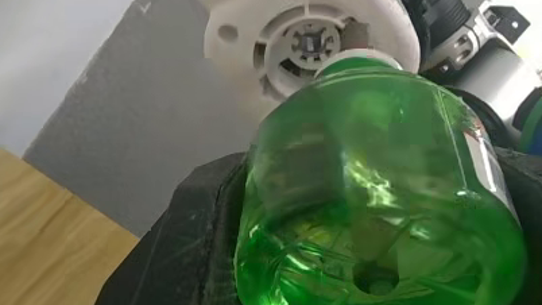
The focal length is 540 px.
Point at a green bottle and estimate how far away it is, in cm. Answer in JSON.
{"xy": [382, 244], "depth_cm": 7.3}
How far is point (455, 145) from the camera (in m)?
0.08
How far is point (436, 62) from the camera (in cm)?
31.2
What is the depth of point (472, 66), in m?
0.32
